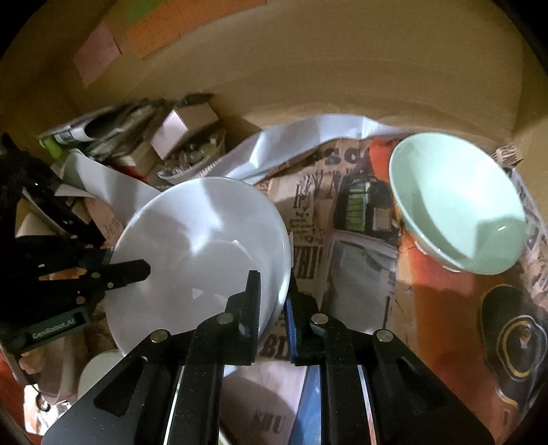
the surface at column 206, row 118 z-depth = 247 mm.
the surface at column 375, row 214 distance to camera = 178 mm.
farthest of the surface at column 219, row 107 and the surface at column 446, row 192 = The surface at column 219, row 107.
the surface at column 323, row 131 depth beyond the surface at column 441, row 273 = 113 mm.
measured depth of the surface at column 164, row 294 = 163 mm.
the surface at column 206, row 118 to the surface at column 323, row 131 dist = 153 mm.
